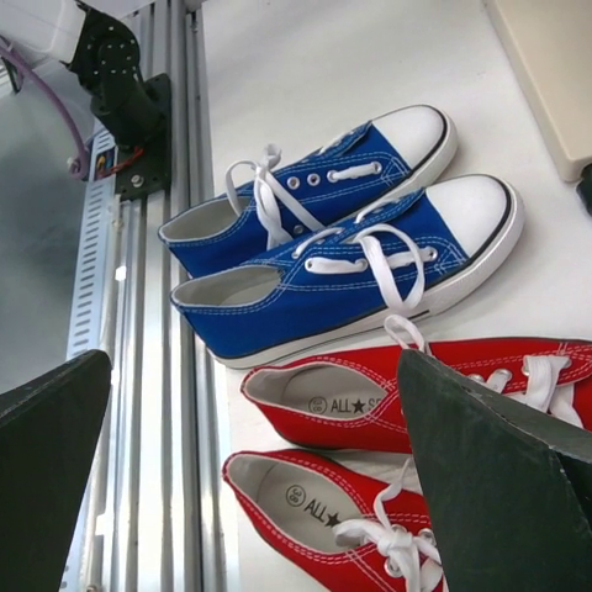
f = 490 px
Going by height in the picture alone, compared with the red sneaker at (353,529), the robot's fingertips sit higher.
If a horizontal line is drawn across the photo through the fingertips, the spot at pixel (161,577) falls below it.
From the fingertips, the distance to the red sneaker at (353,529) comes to 0.156 m.
